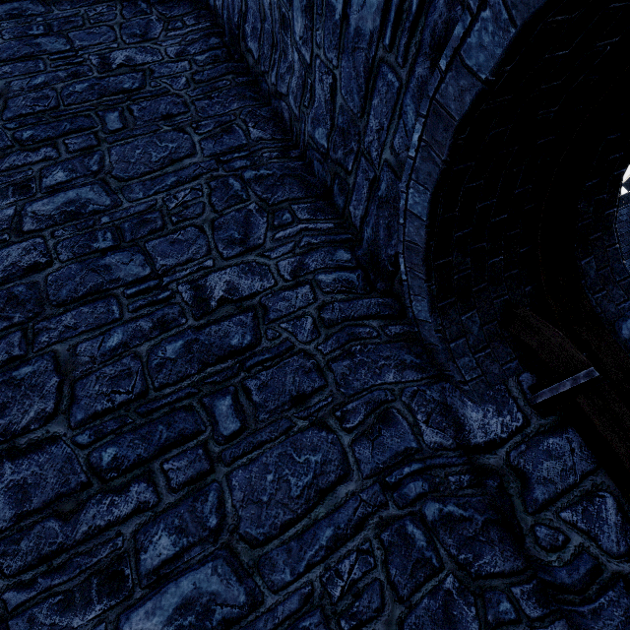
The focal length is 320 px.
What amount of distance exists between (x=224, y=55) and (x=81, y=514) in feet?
16.7

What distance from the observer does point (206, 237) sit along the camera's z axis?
3047mm

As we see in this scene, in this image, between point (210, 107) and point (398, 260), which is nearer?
point (398, 260)

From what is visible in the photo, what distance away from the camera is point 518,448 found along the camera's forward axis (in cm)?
231

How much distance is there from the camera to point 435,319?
8.04 feet

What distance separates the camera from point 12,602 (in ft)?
6.37

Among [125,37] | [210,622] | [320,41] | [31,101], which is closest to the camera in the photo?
[210,622]

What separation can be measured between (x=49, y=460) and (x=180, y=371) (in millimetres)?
1033

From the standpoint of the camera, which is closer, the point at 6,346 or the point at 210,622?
the point at 210,622

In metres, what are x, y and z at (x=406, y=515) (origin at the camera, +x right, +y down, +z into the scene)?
(0.66, 1.46, 2.29)

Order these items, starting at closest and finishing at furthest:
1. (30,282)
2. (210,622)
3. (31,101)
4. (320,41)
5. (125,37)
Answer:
1. (210,622)
2. (320,41)
3. (30,282)
4. (31,101)
5. (125,37)

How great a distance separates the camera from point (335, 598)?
6.80 ft

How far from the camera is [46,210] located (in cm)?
302

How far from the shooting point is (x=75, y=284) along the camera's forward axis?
2.76 metres

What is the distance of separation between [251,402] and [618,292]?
3.43 m

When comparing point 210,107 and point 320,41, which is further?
point 210,107

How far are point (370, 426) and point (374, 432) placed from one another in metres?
0.05

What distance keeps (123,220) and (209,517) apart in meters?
2.72

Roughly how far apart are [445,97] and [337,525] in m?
2.70

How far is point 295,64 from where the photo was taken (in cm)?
305

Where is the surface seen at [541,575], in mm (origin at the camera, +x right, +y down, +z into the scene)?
(1560, 1790, 2166)

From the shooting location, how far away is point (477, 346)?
2.55 m

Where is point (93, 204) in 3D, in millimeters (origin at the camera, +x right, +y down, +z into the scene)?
(-2176, -1086, 3088)
